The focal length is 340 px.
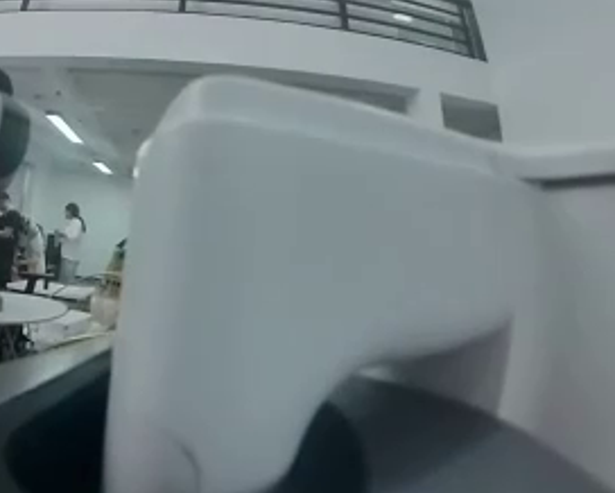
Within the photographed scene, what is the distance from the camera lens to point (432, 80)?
280.6cm

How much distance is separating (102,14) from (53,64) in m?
0.59

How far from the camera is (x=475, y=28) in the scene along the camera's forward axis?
10.076ft

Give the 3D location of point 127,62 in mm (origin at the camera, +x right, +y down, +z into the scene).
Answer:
(-1270, -1367, 2043)

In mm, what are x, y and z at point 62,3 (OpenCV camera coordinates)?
(-1921, -2023, 1865)

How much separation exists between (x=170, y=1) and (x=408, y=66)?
6.806ft

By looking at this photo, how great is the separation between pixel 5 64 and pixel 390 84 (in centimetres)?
321.9

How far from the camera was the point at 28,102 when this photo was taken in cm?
274.8

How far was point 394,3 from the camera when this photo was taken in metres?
2.88

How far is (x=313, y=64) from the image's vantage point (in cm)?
245.2

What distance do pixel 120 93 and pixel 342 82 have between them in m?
2.18

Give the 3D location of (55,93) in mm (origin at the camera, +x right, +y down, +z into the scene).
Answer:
(-2572, -1567, 2662)

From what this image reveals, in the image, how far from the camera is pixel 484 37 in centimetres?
298.2

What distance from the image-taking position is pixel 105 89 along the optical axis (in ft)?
8.90

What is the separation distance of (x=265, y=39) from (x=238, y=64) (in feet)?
1.04

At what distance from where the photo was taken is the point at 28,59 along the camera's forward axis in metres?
1.76

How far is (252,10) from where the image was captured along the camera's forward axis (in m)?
2.43
